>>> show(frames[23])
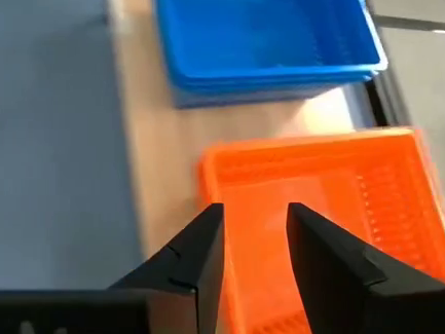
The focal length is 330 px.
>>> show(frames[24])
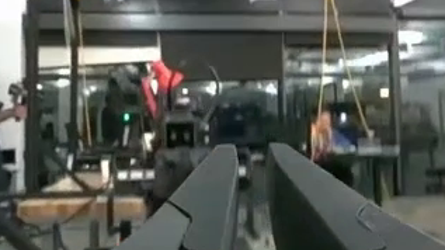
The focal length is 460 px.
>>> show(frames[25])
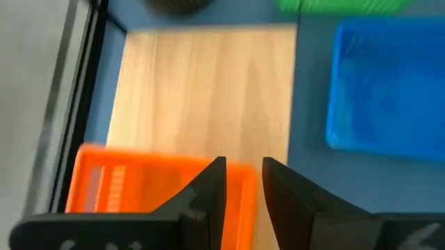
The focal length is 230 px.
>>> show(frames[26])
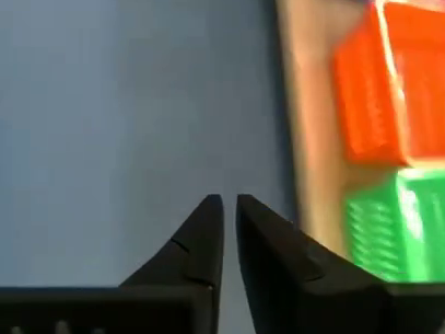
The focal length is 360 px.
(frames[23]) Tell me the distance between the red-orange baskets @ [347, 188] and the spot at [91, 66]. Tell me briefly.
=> About 23.2 cm.
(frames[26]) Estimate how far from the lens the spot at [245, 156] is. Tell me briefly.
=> Depth: 29.5 cm.
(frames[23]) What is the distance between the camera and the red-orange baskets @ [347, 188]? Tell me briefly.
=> 26.0 cm from the camera.
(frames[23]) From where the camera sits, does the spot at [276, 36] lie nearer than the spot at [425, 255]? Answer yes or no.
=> No
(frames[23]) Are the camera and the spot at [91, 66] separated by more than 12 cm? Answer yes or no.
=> Yes
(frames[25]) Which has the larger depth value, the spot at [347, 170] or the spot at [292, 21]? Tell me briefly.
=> My answer is the spot at [292, 21].
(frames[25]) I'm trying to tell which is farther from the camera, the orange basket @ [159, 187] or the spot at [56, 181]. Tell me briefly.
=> The spot at [56, 181] is more distant.
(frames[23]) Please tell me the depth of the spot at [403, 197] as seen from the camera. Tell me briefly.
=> 22.9 cm, roughly.
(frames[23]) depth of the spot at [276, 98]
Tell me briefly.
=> Looks like 25.9 cm.
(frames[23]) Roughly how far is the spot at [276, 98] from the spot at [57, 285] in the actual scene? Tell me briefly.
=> That's roughly 20.7 cm.
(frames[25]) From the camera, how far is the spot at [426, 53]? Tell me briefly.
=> Close to 21.9 cm.
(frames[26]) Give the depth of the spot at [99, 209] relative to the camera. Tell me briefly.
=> Around 24.5 cm.
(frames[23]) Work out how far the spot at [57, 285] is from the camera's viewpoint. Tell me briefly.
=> Around 23.0 cm.
